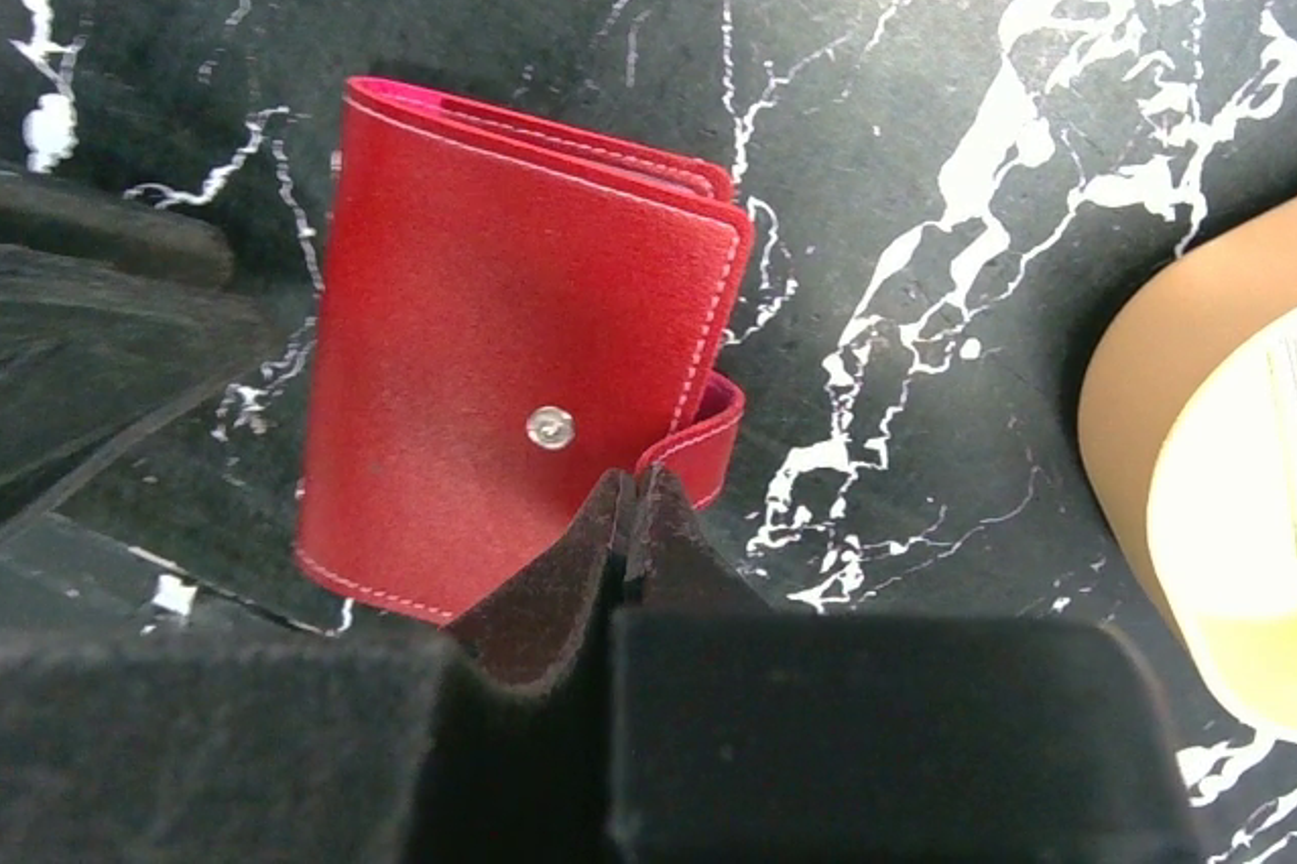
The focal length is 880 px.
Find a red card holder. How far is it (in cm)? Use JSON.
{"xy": [539, 244], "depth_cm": 15.3}
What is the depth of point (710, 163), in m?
0.17
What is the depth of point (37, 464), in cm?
13.8
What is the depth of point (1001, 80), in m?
0.17
